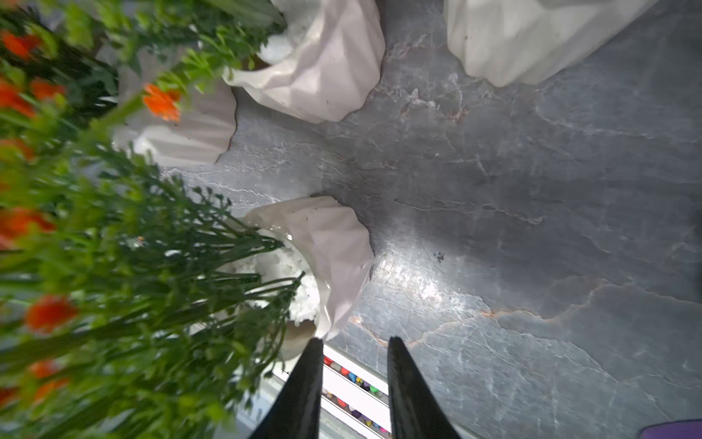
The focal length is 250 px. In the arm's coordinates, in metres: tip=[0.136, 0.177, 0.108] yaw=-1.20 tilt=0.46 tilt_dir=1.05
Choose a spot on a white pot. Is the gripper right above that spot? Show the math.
White pot: at (513, 40)
Going straight down, the gripper lands at: (392, 270)
Gap right in the image ≈ 0.057 m
Gap up in the image ≈ 0.119 m
Image right, in the arm's axes = (cos(yaw), sin(yaw)) = (cos(-1.20), sin(-1.20)) = (0.362, -0.932)
Image up, in the arm's axes = (-sin(yaw), cos(yaw)) = (0.932, 0.362)
Move = gap right × image right + gap up × image up = 0.057 × (0.362, -0.932) + 0.119 × (0.932, 0.362) = (0.132, -0.010) m
Goal = tip + move = (0.136, 0.177) + (0.132, -0.010) = (0.268, 0.167) m
Distance to move = √(0.132² + (-0.010)²) = 0.132 m
Lined up (within 0.02 m)? 0.132 ≥ 0.02, so no
